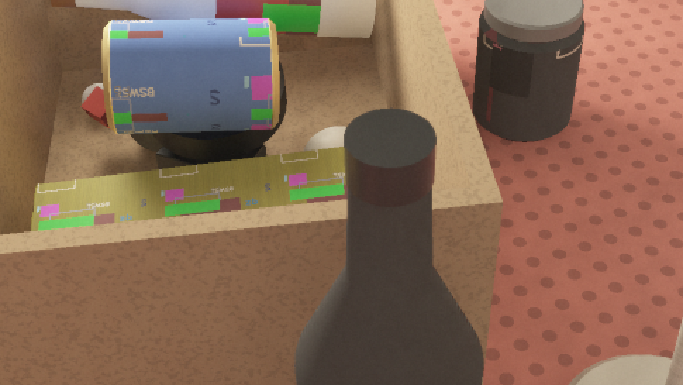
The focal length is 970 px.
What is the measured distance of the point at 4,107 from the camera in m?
0.659

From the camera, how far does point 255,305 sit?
0.509m

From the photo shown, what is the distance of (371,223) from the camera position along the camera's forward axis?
1.056ft

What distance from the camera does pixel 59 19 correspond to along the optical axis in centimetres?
82.0

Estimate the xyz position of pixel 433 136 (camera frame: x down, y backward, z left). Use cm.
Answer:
(-1.8, -31.3, -3.0)

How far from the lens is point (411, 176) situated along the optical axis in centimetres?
30.7

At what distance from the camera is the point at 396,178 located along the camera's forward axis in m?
0.305

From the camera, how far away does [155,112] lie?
61.8 cm

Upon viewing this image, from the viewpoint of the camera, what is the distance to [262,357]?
53.9 centimetres

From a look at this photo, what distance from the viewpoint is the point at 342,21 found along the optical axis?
27.92 inches
